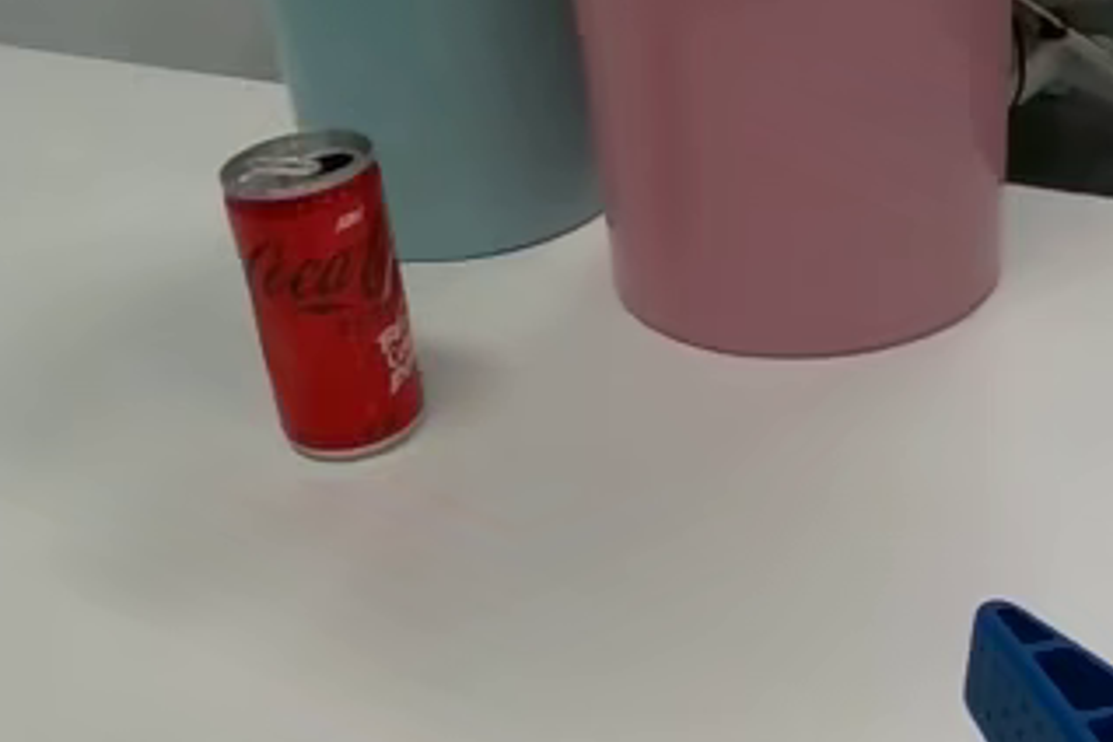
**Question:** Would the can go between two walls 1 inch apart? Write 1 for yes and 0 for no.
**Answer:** 0

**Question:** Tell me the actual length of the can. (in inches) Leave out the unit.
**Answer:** 4.4

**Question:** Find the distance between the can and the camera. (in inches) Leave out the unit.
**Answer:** 17.3

